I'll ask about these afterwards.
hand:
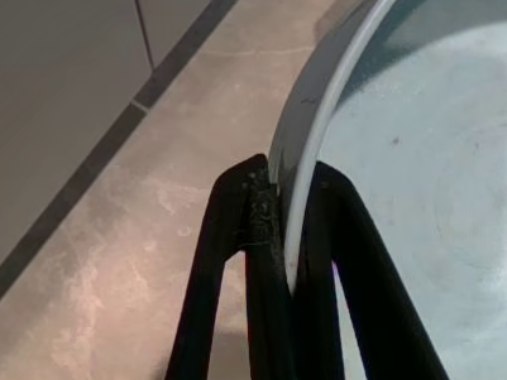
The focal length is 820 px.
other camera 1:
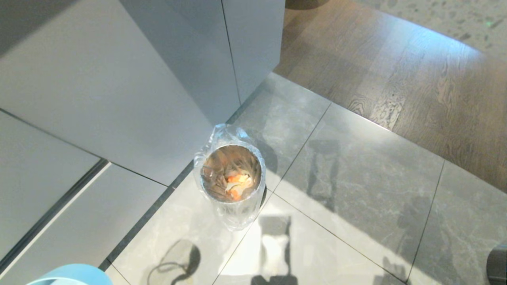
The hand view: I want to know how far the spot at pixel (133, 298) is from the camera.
Around 68.7 cm.
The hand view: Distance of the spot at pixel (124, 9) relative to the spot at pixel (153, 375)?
~30.5 cm
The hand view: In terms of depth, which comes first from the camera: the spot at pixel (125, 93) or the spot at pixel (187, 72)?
The spot at pixel (125, 93) is closest.
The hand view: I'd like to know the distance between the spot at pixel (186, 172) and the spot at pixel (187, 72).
About 10.1 cm.
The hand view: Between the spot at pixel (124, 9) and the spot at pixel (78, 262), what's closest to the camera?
The spot at pixel (124, 9) is in front.
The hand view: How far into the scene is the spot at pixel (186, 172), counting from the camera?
I'd estimate 72.1 cm.
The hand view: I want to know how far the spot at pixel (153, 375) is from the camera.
67.3 cm from the camera.
